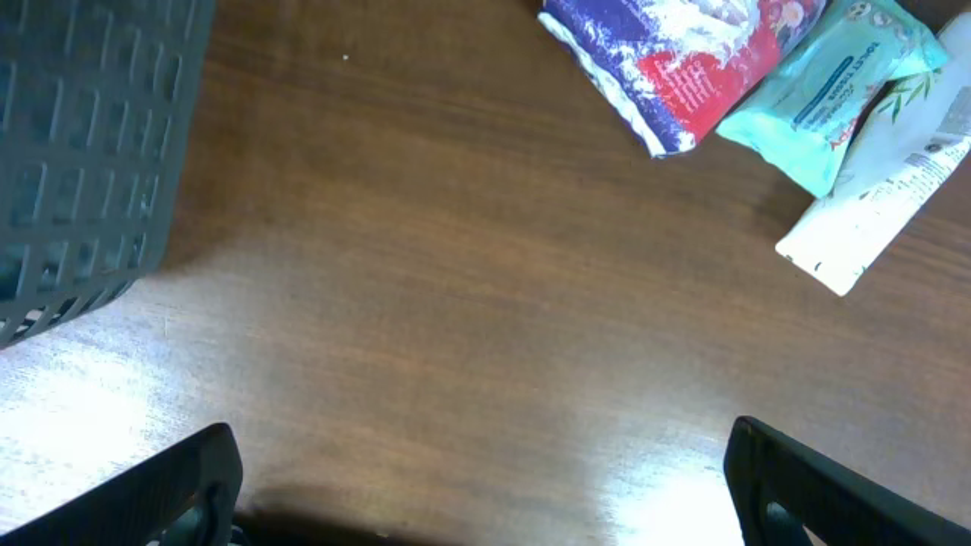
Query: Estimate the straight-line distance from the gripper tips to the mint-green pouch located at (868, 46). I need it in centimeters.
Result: 36.4 cm
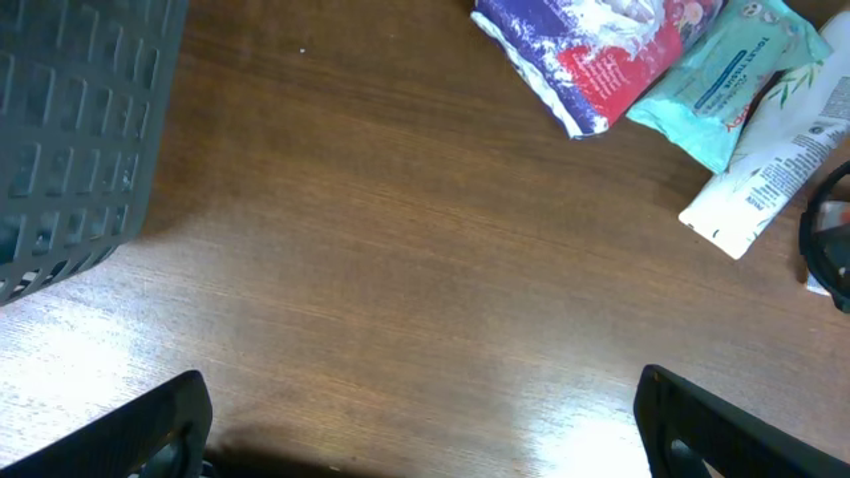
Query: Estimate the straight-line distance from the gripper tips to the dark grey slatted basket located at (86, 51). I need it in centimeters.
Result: 26.2 cm
